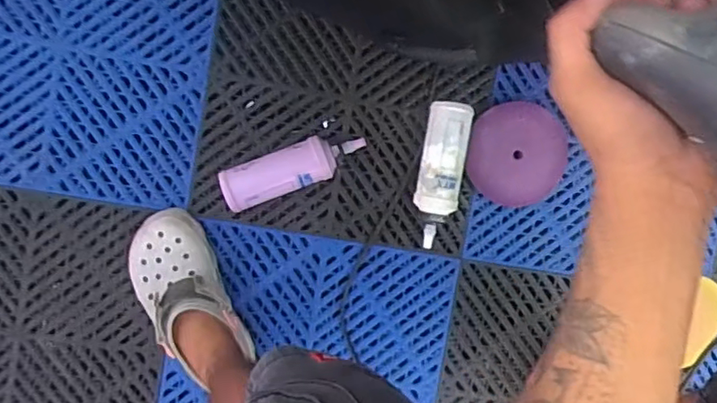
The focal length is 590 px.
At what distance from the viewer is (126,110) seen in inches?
31.77

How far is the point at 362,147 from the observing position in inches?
32.23

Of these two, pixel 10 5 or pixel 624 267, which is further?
pixel 10 5

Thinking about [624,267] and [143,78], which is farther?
[143,78]

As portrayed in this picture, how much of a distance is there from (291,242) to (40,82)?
0.40 meters

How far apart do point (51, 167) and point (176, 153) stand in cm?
16.2

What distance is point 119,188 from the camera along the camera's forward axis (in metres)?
0.81

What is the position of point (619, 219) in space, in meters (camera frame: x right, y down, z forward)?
(0.125, 0.009, 0.285)

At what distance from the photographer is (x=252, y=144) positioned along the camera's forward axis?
83.3cm

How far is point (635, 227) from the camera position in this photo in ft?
0.92

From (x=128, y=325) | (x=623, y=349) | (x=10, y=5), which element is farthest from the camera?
(x=128, y=325)

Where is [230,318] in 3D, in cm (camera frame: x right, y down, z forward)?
(-17.3, 15.8, 80.2)

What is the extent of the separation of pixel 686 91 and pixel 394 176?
2.023ft

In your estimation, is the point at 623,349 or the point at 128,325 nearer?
the point at 623,349

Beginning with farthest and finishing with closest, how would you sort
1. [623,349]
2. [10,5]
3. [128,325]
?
1. [128,325]
2. [10,5]
3. [623,349]

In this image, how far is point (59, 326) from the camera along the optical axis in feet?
2.69

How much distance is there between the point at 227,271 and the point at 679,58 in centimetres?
69.4

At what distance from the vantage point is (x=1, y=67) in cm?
77.5

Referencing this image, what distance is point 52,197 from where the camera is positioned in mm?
802

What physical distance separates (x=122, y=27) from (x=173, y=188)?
0.743 feet

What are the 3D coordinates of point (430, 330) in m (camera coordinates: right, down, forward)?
(0.108, 0.193, 0.888)

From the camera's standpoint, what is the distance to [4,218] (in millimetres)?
796

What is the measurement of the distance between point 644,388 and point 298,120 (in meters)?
0.64
